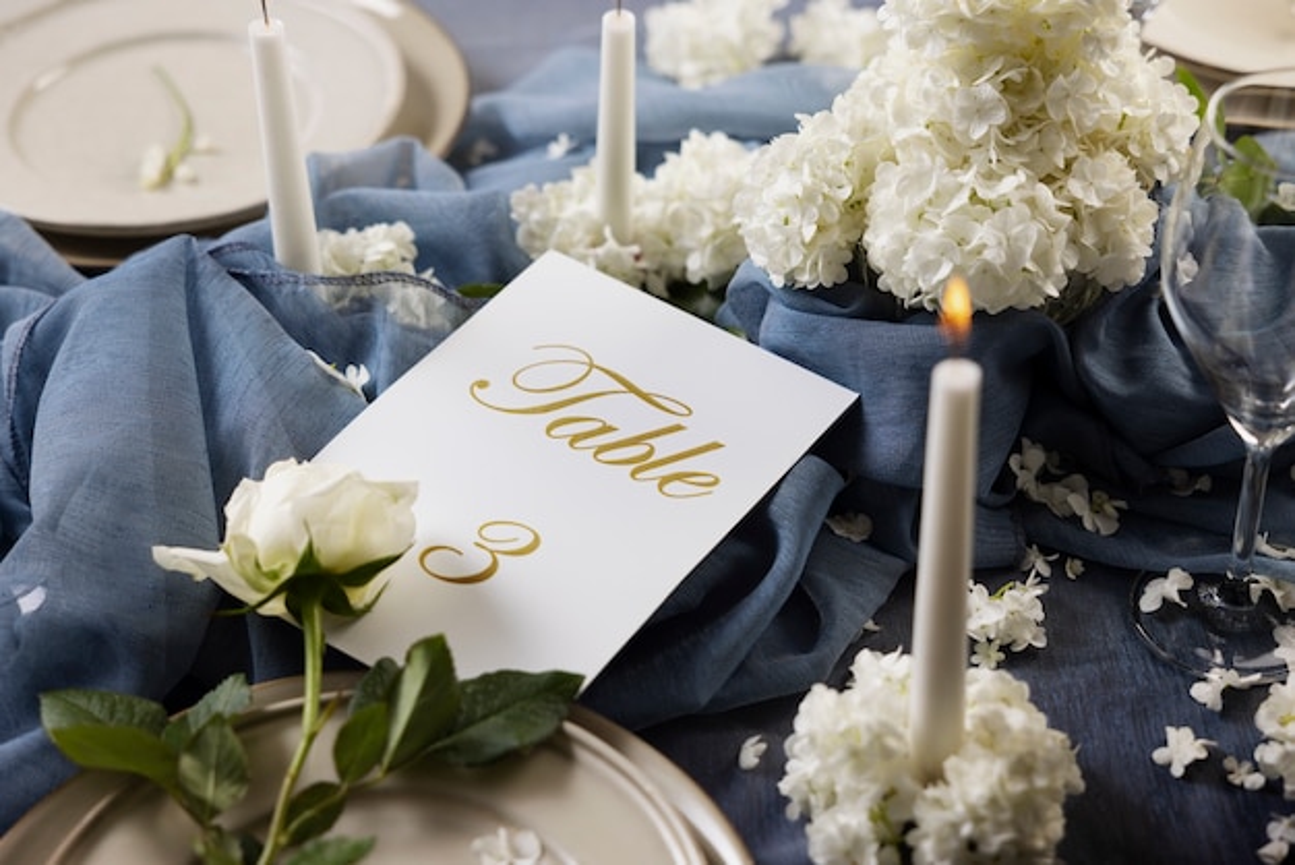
> how far is the small white flower seen at <303, 534> from the lit candle seen at <946, 551> in real life
(a) 9 cm
(b) 15 cm
(c) 23 cm
c
> Looking at this picture, how long is the white place card seen at <569, 468>?
(a) 38 cm
(b) 20 cm
b
> depth check: the hydrangea cluster seen at <656, 216> vs the lit candle seen at <946, 551>, which is farther
(a) the hydrangea cluster
(b) the lit candle
a
